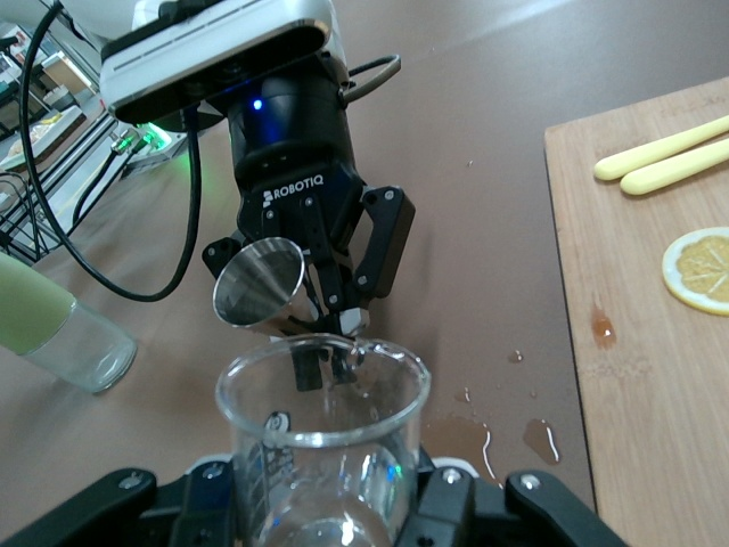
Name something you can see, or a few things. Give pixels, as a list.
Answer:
- clear glass beaker (324, 438)

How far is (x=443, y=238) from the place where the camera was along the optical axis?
38.4 centimetres

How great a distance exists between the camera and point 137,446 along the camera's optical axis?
1.275 ft

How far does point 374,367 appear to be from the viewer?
14.5 cm

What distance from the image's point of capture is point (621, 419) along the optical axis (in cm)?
21.8

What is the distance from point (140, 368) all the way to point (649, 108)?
0.531 meters

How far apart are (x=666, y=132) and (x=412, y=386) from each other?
31.3 centimetres

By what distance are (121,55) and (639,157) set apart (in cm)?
32.7

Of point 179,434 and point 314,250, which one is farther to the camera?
point 179,434

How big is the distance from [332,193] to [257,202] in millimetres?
50

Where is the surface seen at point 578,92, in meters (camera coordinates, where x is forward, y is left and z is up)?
(0.433, -0.209, 0.181)

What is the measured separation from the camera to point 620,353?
0.238 metres

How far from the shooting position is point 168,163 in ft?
2.842

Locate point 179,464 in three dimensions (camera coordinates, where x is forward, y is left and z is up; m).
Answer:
(0.353, 0.152, -0.152)

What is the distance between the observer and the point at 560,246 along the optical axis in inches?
11.90

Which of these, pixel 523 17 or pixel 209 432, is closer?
pixel 209 432

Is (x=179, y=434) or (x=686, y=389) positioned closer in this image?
(x=686, y=389)

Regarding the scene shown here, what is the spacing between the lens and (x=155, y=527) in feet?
0.335
